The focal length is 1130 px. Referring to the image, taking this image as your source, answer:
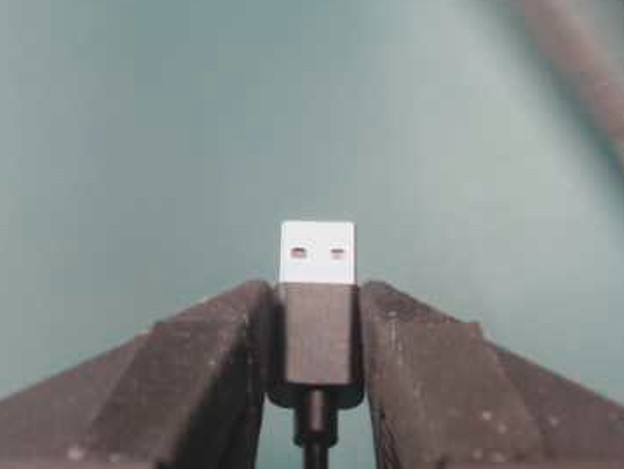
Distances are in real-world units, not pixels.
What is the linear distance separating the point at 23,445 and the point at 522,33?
20.9cm

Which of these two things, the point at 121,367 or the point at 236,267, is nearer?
the point at 121,367

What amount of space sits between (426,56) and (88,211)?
3.41 inches

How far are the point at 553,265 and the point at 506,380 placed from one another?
13.1cm

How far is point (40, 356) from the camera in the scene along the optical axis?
221 millimetres

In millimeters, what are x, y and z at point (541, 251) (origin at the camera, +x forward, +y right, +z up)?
(234, 47, -4)

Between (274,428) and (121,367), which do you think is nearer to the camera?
(121,367)

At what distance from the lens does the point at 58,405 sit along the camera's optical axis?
9.8 cm

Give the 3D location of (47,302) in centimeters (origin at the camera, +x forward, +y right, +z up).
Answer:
(23.0, -5.3, -1.4)

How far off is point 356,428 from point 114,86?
4.18 inches

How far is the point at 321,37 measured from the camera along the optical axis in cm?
27.2

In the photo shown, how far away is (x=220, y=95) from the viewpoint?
0.263 m

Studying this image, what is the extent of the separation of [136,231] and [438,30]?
88 mm

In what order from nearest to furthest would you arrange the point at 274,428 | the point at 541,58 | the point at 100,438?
the point at 100,438, the point at 274,428, the point at 541,58

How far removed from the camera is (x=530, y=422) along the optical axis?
9.4cm

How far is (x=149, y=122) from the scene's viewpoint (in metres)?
0.258

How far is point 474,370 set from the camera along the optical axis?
108 millimetres

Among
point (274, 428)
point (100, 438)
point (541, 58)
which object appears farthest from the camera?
point (541, 58)

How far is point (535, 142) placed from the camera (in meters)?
0.256

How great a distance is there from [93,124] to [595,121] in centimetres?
11.3

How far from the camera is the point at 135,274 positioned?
23.3cm

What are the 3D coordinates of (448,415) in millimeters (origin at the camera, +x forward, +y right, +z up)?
(96, 12, -15)
